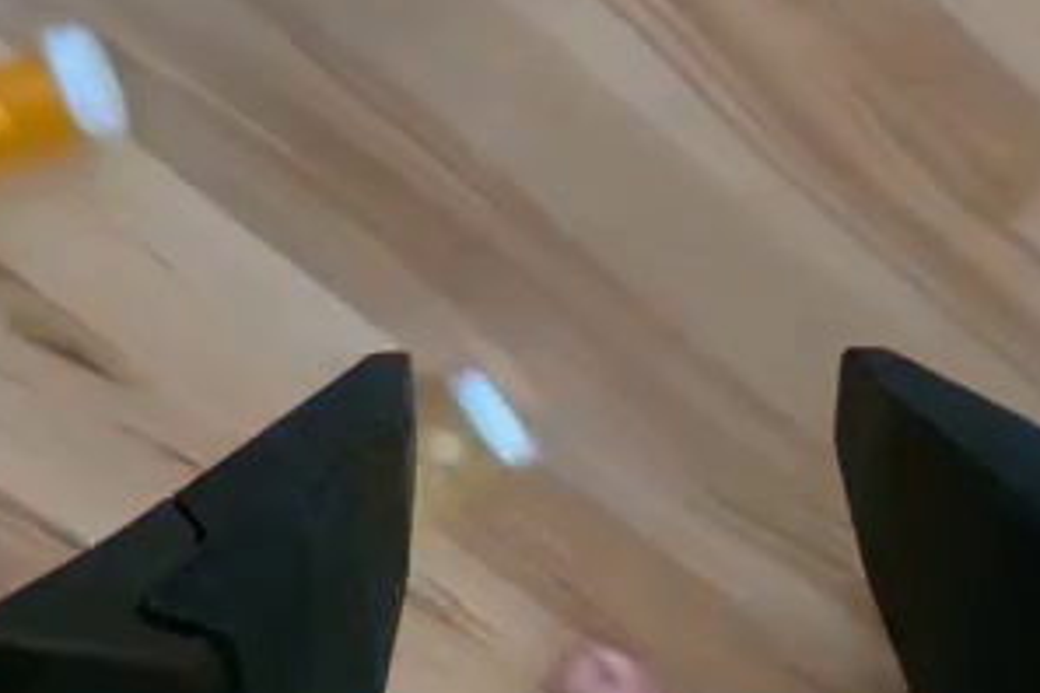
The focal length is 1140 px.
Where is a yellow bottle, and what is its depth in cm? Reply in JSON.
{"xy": [5, 117], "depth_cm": 27.7}
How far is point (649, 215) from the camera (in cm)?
30.8
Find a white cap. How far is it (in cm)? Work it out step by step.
Location: (75, 54)
Opposite edges: (60, 26), (115, 136)
Apparent size = √((115 − 60)² + (136 − 26)²) = 123 px
Real size ≈ 3.0 cm
Distance = focal length × real size / apparent size = 1140 × 3.0 / 123 = 27.8 cm
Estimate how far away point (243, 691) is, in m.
0.061
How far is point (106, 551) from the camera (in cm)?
6.8
